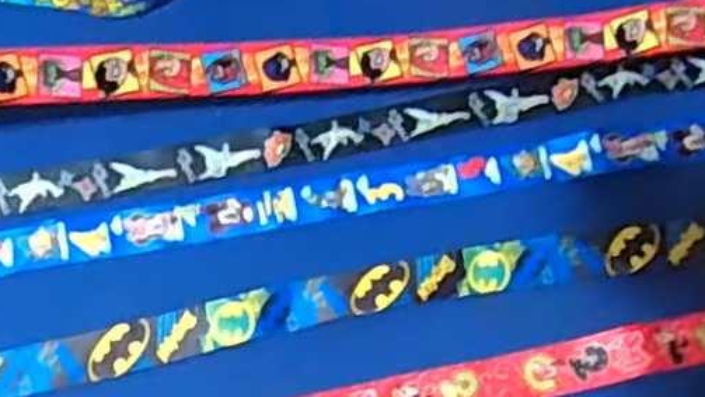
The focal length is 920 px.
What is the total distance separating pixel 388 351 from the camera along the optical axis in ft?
1.210

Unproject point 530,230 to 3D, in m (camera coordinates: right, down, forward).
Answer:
(0.074, 0.014, 0.390)

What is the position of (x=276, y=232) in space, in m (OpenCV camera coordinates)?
(-0.032, 0.014, 0.382)

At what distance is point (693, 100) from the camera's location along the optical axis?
1.384 feet

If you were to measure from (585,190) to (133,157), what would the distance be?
193 mm

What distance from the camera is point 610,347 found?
1.217 ft

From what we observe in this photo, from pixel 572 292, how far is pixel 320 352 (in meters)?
0.107

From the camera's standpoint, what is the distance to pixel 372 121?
0.407 metres

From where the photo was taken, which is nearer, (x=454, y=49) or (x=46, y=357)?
(x=46, y=357)

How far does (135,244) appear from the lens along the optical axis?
0.376 metres

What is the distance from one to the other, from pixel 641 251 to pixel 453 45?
0.383 feet

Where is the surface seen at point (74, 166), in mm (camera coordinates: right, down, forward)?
(-119, -14, 387)

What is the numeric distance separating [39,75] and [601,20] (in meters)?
0.233

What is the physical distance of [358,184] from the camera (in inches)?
15.51

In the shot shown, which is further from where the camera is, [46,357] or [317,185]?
[317,185]

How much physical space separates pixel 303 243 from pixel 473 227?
72mm

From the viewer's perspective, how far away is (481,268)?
384 mm

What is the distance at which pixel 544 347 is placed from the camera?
375 millimetres

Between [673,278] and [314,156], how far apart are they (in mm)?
159

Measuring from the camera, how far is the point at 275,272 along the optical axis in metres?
0.376
